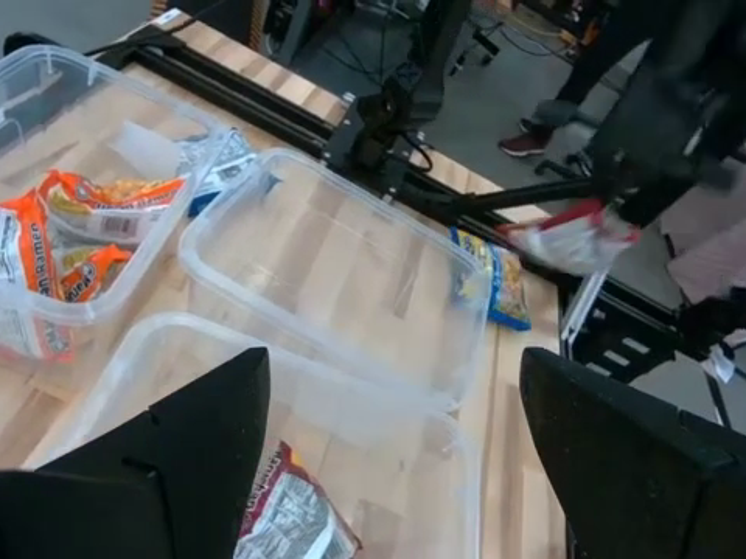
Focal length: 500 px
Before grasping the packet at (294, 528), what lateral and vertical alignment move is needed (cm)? 5.2 cm to the left, 23.9 cm down
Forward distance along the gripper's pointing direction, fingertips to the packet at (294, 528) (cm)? ~18.7 cm
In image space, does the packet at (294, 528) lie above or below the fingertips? below
